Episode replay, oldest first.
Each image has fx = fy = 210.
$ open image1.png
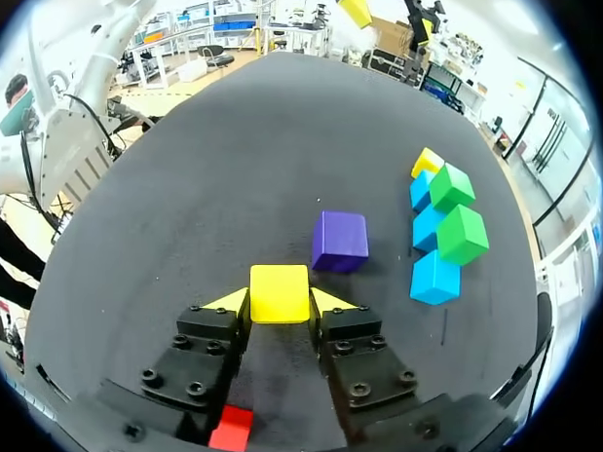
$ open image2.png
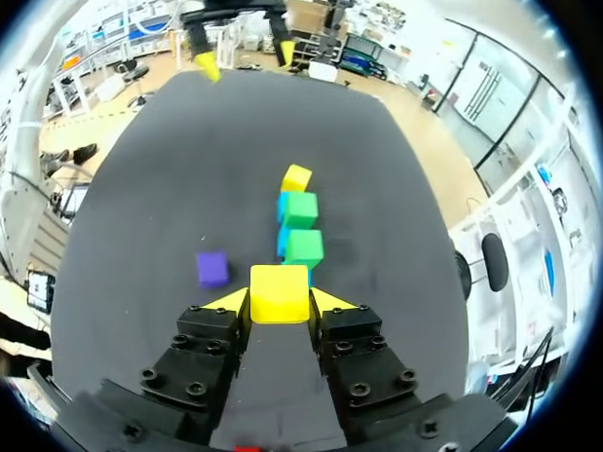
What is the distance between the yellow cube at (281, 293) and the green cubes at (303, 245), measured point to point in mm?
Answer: approximately 98 mm
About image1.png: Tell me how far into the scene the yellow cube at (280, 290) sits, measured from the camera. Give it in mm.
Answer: approximately 100 mm
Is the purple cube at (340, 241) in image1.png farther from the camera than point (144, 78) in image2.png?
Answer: nope
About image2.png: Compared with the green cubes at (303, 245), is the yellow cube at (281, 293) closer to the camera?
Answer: yep
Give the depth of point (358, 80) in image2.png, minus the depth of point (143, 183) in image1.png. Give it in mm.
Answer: 2476 mm
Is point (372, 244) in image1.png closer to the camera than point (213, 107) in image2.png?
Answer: yep
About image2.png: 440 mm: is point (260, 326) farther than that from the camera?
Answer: nope
